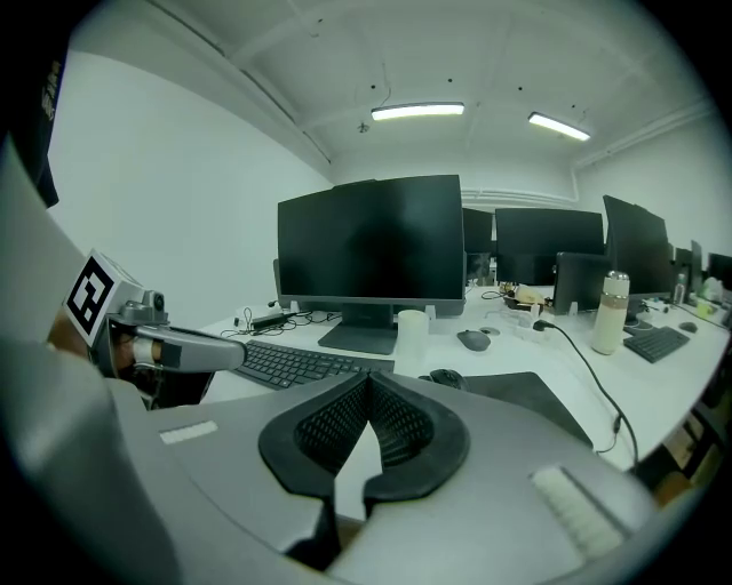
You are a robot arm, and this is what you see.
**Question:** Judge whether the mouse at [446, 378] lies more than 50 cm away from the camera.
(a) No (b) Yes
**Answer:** (a) No

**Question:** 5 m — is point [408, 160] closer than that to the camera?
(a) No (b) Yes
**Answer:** (b) Yes

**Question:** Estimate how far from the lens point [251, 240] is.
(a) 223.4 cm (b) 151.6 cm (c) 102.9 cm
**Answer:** (b) 151.6 cm

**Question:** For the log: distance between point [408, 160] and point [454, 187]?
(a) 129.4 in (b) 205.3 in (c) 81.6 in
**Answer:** (a) 129.4 in

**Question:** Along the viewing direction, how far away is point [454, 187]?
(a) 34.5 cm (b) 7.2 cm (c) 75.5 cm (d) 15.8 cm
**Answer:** (a) 34.5 cm

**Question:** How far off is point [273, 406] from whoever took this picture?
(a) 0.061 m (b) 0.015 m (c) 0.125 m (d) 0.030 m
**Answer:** (a) 0.061 m

